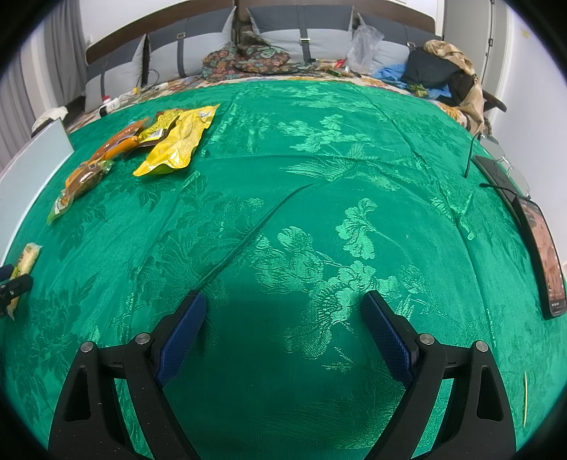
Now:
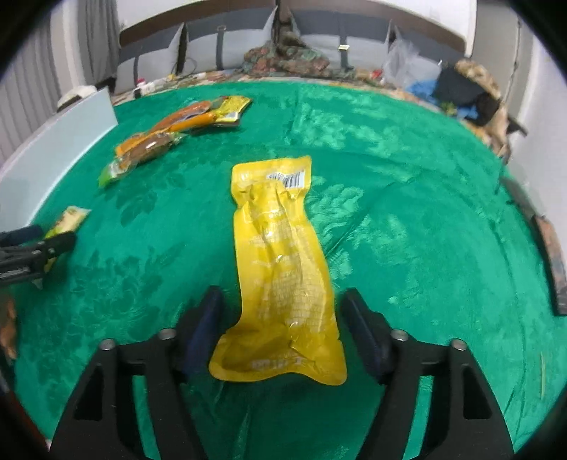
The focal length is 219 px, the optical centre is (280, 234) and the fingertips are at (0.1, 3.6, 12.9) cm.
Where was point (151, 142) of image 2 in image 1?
[84, 175]
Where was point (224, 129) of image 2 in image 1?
[149, 149]
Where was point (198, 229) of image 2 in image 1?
[107, 262]
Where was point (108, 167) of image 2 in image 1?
[55, 203]
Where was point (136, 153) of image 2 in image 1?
[74, 187]
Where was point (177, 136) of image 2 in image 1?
[106, 165]
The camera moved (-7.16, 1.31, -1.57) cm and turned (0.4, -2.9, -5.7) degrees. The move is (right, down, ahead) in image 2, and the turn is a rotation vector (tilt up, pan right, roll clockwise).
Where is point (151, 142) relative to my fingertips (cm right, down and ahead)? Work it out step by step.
Same point in image 1: (84, 175)
Lens distortion: too large to triangulate
Depth ~ 20.5 cm
Right of the camera ~ -15.0 cm
Down from the camera ~ -10.7 cm
Offset = (right, down, depth) - fingertips = (-15.0, -10.7, 20.5) - (0.1, 3.6, 12.9) = (-15.1, -14.3, 7.6) cm
Between the fingers? no
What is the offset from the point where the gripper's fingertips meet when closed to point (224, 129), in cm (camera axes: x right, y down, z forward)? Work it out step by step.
Same point in image 1: (149, 149)
Lens distortion: too large to triangulate
Depth ~ 25.7 cm
Right of the camera ~ -7.4 cm
Down from the camera ~ -13.9 cm
Offset = (right, down, depth) - fingertips = (-7.4, -13.9, 25.7) - (0.1, 3.6, 12.9) = (-7.5, -17.5, 12.8) cm
Between the fingers? no
